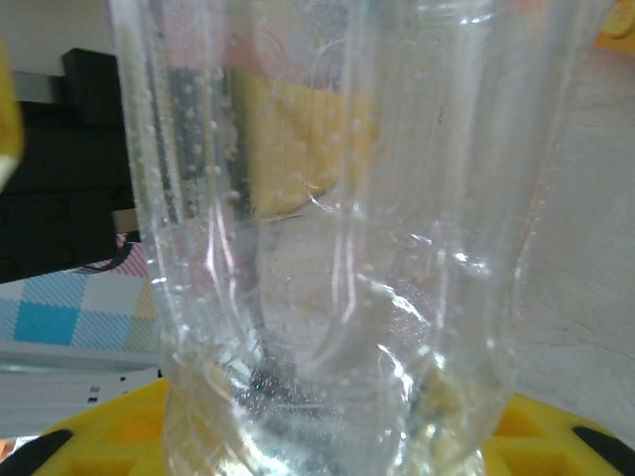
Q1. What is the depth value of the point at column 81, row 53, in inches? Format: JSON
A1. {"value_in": 4.8}

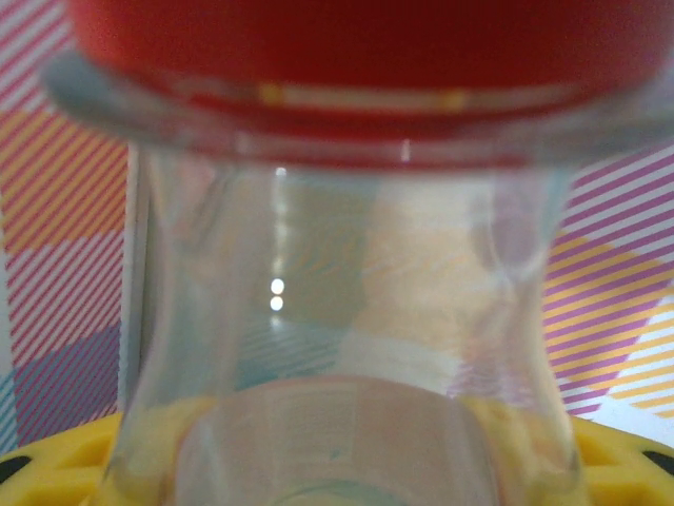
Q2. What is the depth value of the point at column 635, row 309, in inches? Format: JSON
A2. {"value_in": 9.2}

